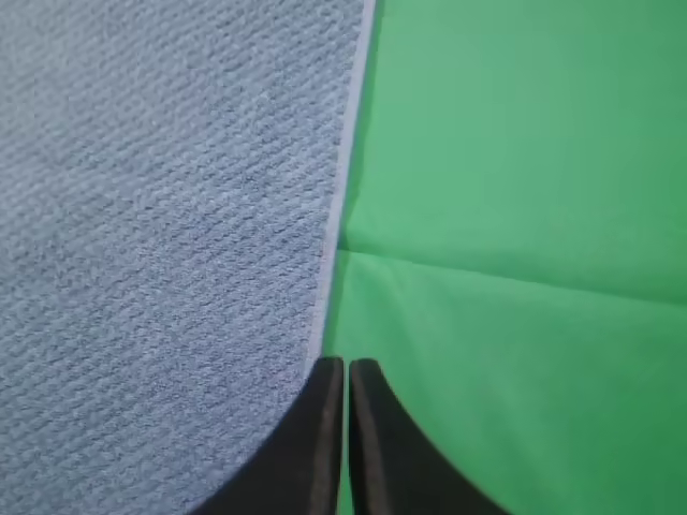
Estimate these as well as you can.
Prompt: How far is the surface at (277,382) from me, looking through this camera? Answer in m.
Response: 0.278 m.

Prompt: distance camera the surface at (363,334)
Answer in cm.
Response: 27.7 cm.

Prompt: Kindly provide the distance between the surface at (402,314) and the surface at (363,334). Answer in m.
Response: 0.023 m.

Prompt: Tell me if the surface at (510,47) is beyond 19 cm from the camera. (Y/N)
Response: Y.

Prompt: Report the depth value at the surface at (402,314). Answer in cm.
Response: 27.5 cm.

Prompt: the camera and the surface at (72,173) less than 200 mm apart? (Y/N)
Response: N.

